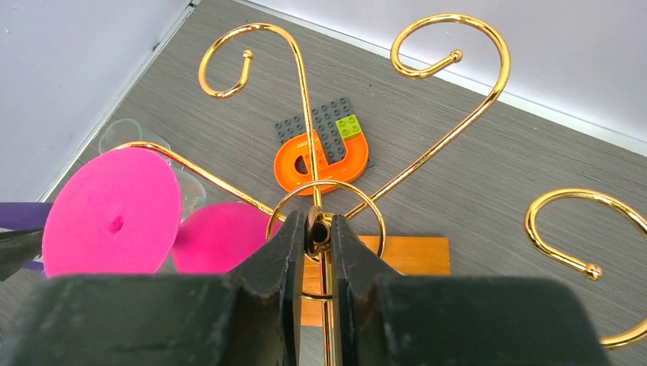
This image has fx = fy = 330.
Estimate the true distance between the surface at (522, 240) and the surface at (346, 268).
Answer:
43.4 cm
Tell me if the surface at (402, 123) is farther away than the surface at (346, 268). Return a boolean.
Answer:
true
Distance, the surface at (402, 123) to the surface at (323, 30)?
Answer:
23.8 cm
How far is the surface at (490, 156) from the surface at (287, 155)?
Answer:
29.6 cm
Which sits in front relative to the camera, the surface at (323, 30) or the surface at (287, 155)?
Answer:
the surface at (287, 155)
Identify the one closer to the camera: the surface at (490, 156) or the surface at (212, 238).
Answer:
the surface at (212, 238)
